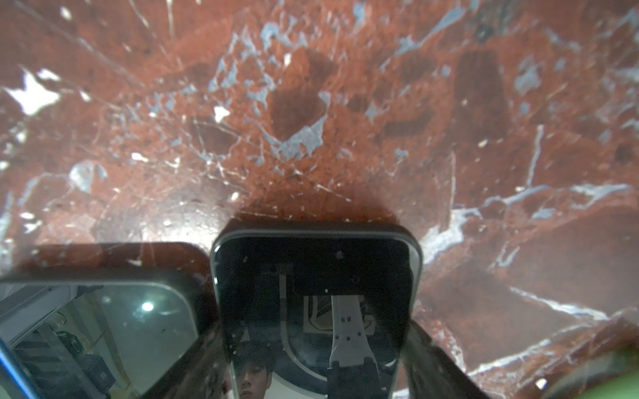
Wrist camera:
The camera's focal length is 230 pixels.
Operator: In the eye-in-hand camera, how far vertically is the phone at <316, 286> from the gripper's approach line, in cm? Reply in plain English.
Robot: That's 2.5 cm up, gripper frame.
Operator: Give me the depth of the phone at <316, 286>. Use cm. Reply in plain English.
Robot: 8.3 cm, roughly.
